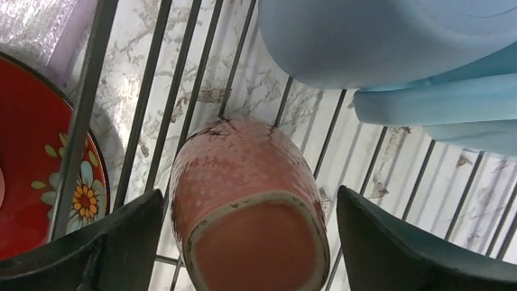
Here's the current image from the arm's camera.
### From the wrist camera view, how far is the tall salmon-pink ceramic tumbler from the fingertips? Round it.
Around 0.05 meters, I'd say.

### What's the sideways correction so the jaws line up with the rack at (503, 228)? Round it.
About 0.17 meters right.

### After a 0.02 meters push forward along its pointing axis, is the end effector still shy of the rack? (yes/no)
yes

